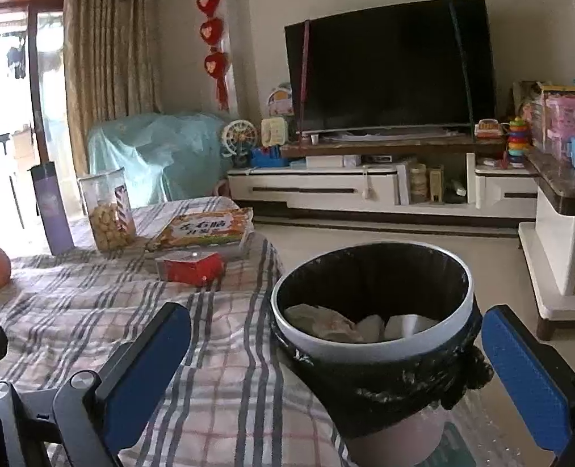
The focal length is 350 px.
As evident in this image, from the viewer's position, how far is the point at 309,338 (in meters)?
0.269

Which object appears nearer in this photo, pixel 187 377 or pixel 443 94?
pixel 187 377

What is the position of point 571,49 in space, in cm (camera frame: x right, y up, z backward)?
(152.5, 98.8, -122.9)

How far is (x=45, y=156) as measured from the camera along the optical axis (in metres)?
2.224

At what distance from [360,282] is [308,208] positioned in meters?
1.650

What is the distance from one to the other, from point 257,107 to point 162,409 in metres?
2.426

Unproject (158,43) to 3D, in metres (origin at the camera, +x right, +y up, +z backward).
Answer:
(-1.263, 1.710, -2.754)

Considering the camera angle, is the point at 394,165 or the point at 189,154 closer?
the point at 394,165

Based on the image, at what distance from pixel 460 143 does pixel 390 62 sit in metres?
0.586

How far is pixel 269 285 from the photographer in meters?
0.416

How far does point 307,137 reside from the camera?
2.096 metres

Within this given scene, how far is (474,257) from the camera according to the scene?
135.5cm

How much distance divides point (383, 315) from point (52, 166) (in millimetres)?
699

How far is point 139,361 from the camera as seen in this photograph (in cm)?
8.2

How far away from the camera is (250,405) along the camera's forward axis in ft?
0.792

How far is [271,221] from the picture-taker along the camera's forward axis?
7.293 feet

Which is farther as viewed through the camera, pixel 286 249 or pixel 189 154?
pixel 189 154
